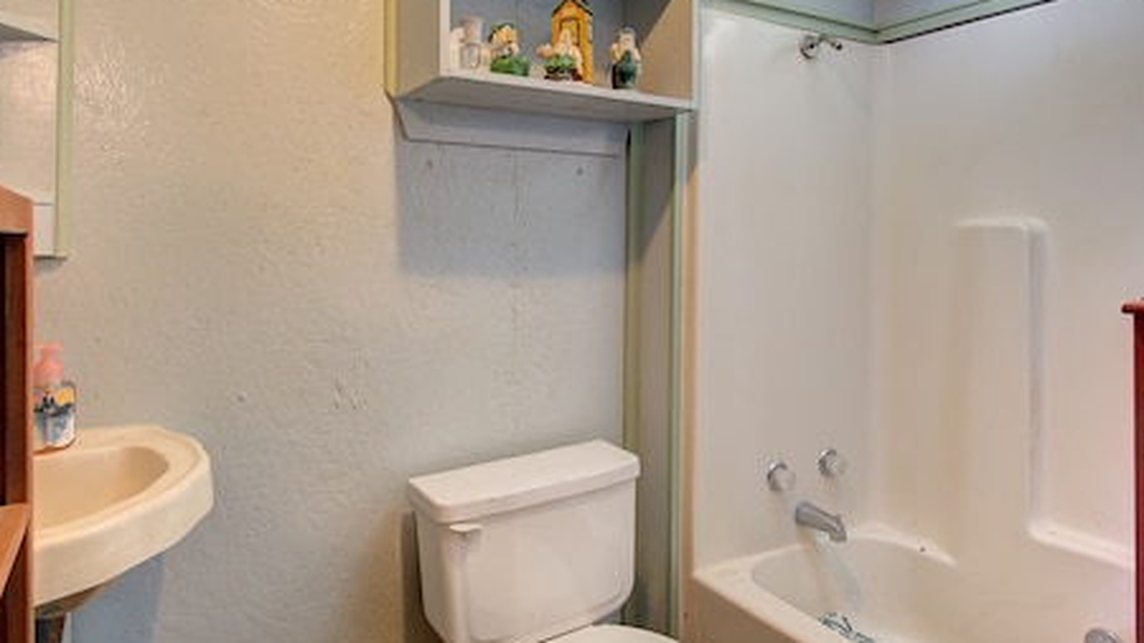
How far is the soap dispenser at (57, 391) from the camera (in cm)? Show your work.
Edges: (54, 343), (54, 451)
Real size ≈ 17.9 cm
Size in the image = 451 - 343 = 108 px
Focal length ≈ 680 px
Distance from the camera = focal length · real size / size in the image = 680 · 17.9 / 108 = 112.7 cm
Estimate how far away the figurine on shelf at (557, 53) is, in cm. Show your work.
Edges: (567, 24), (567, 81)
Real size ≈ 12.3 cm
Size in the image = 81 - 24 = 57 px
Distance from the camera = focal length · real size / size in the image = 680 · 12.3 / 57 = 146.7 cm
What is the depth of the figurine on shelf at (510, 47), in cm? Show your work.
Edges: (510, 23), (510, 75)
Real size ≈ 10.9 cm
Size in the image = 75 - 23 = 52 px
Distance from the camera = focal length · real size / size in the image = 680 · 10.9 / 52 = 142.5 cm
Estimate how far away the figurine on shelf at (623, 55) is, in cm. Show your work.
Edges: (624, 28), (626, 89)
Real size ≈ 14.2 cm
Size in the image = √((626 - 624)² + (89 - 28)²) = 61 px
Distance from the camera = focal length · real size / size in the image = 680 · 14.2 / 61 = 158.3 cm
